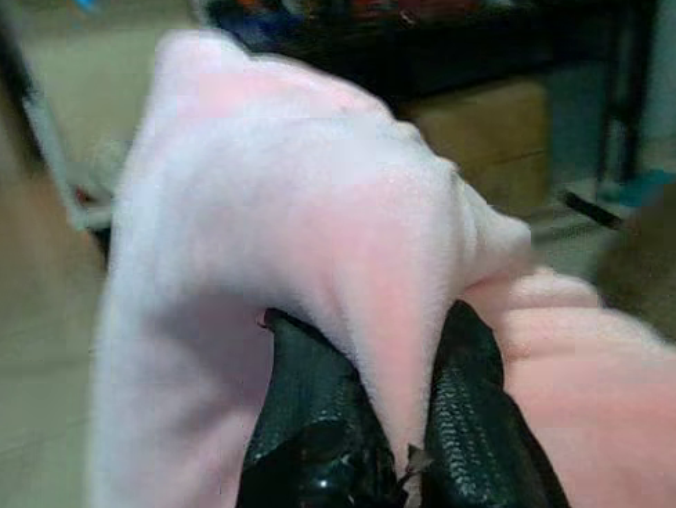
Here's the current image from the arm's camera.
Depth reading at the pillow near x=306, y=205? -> 7.9 centimeters
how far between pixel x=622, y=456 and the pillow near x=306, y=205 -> 6.1 centimeters
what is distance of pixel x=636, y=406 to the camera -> 9.1 centimeters
